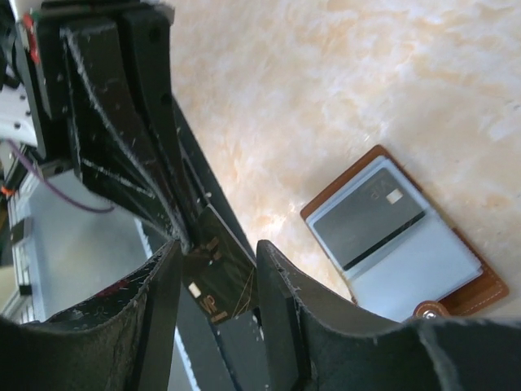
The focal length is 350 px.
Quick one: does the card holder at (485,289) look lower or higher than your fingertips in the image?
lower
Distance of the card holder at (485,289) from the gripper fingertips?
194 millimeters
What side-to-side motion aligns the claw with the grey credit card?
135 millimeters to the right
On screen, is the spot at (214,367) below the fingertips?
yes
